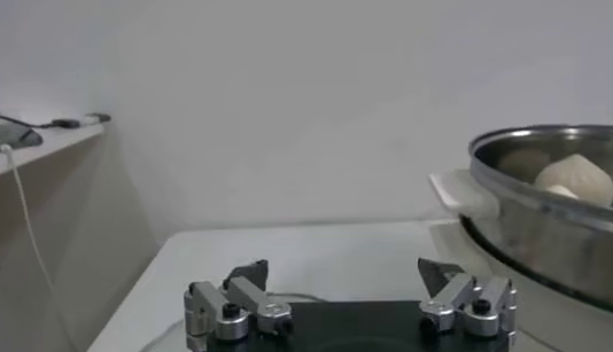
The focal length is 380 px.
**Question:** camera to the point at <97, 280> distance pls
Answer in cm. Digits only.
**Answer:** 78.3

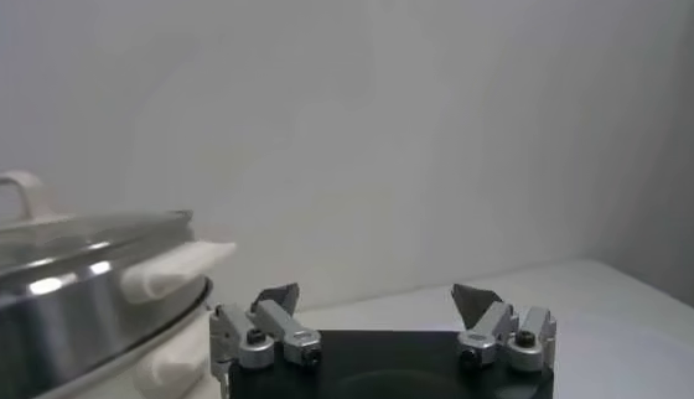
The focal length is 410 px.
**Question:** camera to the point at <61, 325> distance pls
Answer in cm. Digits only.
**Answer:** 23.0

